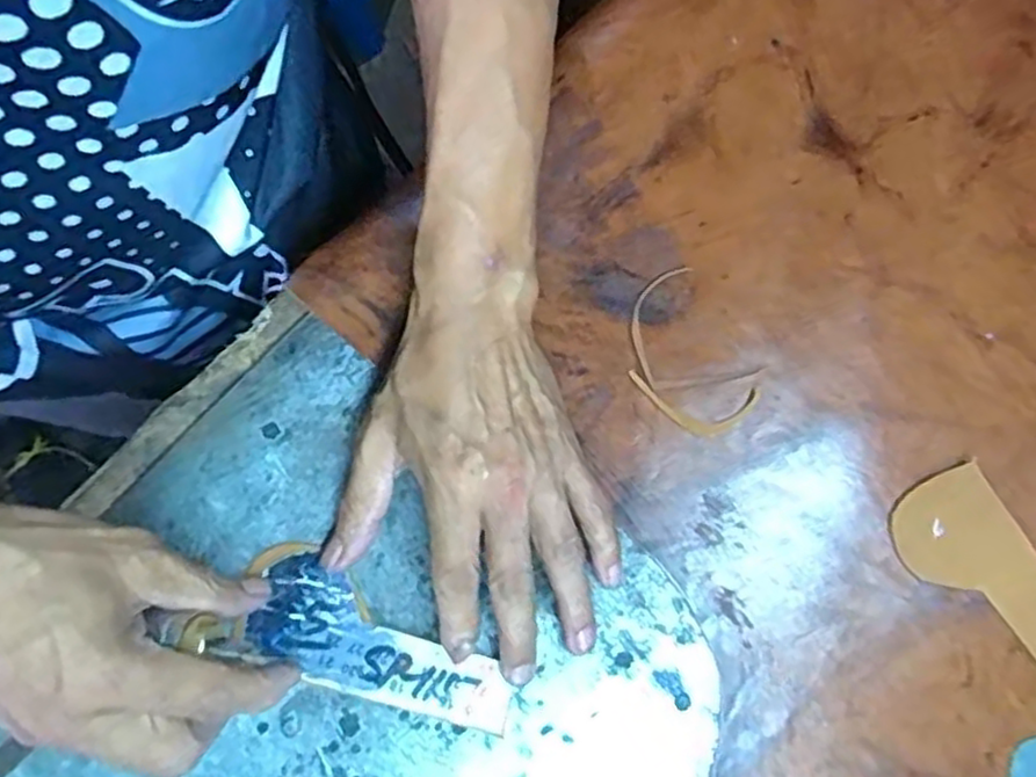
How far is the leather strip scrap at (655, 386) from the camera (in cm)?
38.2
